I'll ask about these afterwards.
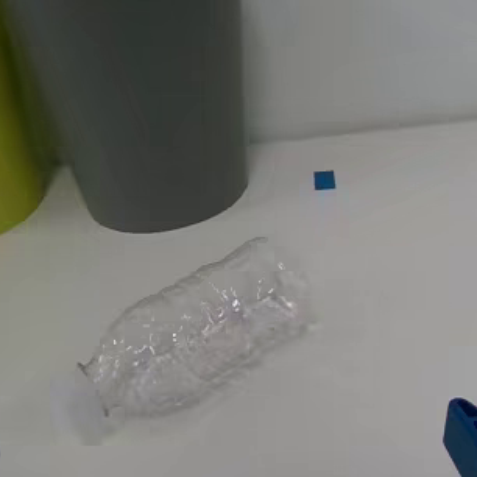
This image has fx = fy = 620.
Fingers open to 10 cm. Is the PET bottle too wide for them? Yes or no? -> No
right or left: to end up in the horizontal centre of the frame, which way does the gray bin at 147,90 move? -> Right
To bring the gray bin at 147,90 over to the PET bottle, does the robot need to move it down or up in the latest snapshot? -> Down
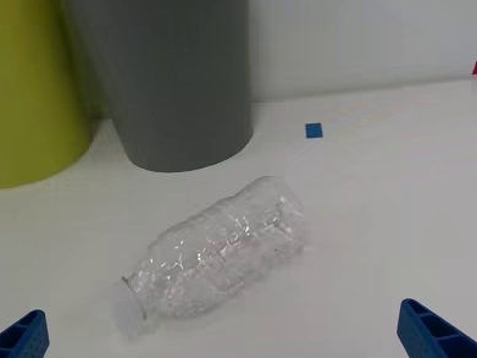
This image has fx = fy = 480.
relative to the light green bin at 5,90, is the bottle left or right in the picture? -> Right
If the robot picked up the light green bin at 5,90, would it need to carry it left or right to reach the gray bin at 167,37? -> Right
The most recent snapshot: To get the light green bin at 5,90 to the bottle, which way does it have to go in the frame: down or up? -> Down
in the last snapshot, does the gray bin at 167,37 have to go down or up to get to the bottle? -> Down
